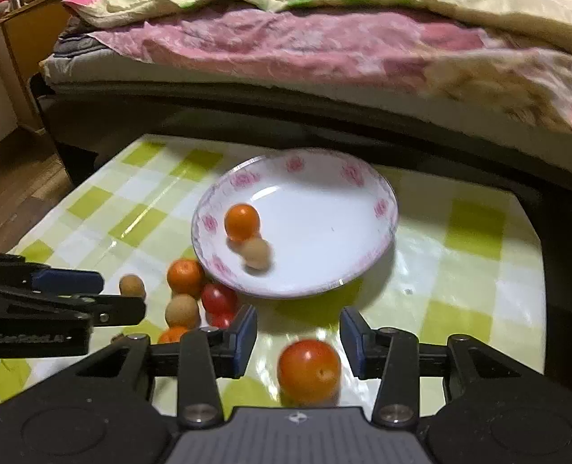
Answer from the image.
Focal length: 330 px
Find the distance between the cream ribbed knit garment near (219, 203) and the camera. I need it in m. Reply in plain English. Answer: I don't see a cream ribbed knit garment.
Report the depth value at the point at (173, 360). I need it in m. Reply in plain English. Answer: The depth is 0.09 metres.
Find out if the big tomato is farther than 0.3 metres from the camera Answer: no
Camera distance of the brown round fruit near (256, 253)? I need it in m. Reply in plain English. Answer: I'd estimate 0.28 metres.
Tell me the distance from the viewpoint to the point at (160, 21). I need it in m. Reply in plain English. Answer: Maybe 0.42 metres.
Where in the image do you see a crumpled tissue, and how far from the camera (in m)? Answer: There isn't a crumpled tissue in this view.
